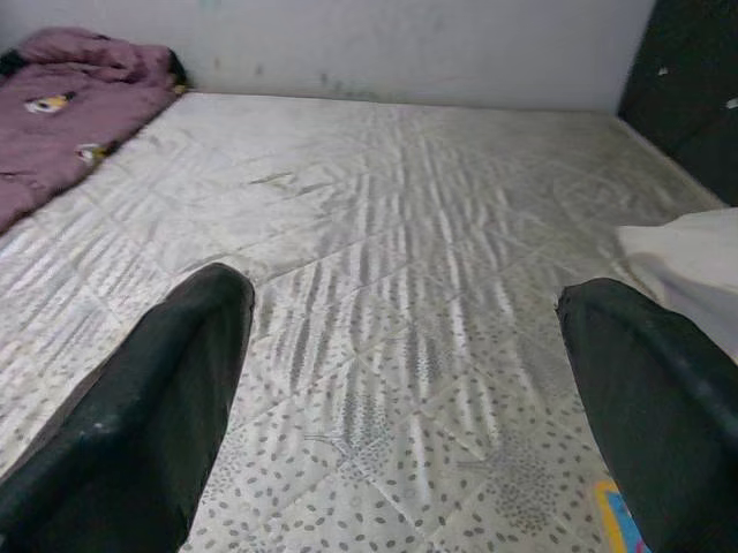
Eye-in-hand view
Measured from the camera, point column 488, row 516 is 42.9 cm away.
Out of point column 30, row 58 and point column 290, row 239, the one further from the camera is point column 30, row 58.
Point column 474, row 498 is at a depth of 44.3 cm.
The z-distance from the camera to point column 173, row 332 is 7.0 cm.
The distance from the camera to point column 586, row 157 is 109.5 cm.
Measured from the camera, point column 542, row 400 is 53.7 cm away.
